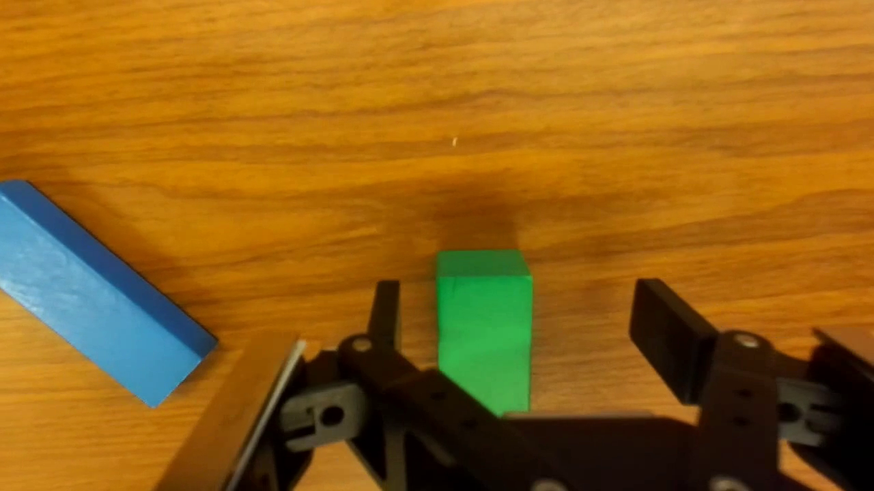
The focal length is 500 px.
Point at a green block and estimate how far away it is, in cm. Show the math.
Location: (483, 277)
Opposite edges: (439, 333), (530, 333)
Size in pixels = 530 - 439 = 91 px
Physical size ~ 2.9 cm
Distance from the camera = focal length * physical size / size in pixels = 500 * 2.9 / 91 = 15.9 cm
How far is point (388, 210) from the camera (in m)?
0.183
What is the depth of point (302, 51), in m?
0.171
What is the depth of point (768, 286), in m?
0.185
